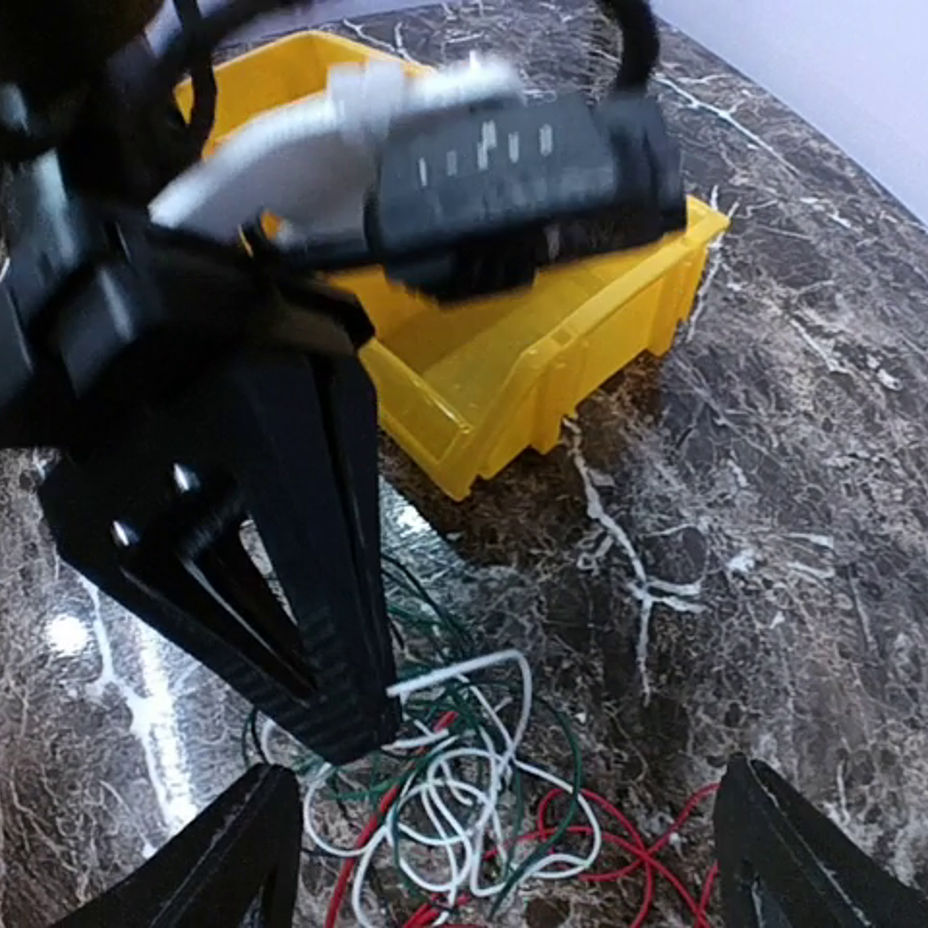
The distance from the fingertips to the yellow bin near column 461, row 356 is twenty-six centimetres.
